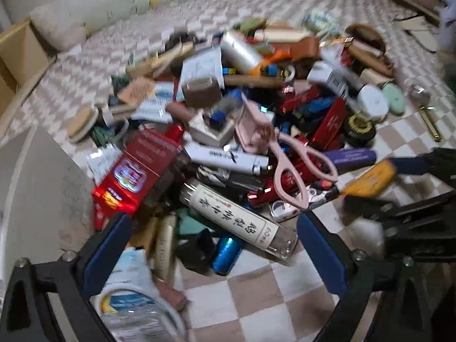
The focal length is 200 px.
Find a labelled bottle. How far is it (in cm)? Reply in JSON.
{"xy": [272, 238], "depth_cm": 14.1}
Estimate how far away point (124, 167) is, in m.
0.169
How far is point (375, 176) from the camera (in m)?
0.142
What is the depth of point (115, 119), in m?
0.239
